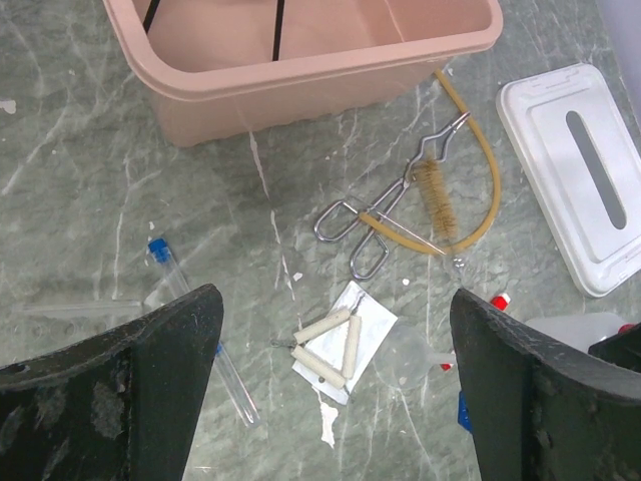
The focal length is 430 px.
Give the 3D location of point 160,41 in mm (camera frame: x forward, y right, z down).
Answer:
(393, -141, -176)

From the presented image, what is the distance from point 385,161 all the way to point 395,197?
0.132ft

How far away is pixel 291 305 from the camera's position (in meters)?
0.386

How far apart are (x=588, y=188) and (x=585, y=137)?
0.241ft

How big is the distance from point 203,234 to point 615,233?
19.95 inches

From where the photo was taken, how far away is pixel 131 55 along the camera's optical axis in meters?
0.236

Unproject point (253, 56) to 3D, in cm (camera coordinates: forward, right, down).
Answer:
(42.0, -6.3, -17.6)

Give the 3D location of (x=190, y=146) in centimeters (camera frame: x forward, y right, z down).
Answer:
(38.6, -11.2, -8.1)

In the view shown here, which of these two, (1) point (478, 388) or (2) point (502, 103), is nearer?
(1) point (478, 388)

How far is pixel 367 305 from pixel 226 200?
0.520 feet

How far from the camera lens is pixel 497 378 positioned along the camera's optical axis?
97 millimetres

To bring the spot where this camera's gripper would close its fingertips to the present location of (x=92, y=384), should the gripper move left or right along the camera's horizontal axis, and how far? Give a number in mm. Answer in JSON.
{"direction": "left", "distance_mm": 45}

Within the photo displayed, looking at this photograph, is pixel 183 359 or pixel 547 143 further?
pixel 547 143

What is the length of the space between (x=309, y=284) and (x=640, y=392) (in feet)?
1.122

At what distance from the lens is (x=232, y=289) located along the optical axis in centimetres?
37.2

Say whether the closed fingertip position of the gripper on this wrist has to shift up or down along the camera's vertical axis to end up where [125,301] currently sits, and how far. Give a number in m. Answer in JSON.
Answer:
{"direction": "down", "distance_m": 0.028}

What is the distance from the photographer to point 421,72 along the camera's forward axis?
1.220 ft

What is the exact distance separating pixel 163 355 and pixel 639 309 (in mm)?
641

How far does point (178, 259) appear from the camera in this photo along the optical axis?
0.362 m

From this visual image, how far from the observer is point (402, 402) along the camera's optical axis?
40.2cm

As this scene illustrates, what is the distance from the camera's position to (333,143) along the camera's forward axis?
43.3cm

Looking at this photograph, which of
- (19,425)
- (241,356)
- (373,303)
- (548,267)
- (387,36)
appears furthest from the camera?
(548,267)

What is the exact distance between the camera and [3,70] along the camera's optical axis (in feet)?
1.141

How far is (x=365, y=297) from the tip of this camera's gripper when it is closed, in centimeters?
26.0

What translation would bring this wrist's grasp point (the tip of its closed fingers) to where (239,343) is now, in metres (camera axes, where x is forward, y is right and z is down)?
(0.215, -0.071, 0.067)

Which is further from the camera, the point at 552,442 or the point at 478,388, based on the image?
the point at 478,388

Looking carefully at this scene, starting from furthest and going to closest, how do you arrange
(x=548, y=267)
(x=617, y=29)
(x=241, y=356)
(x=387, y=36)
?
(x=617, y=29)
(x=548, y=267)
(x=387, y=36)
(x=241, y=356)
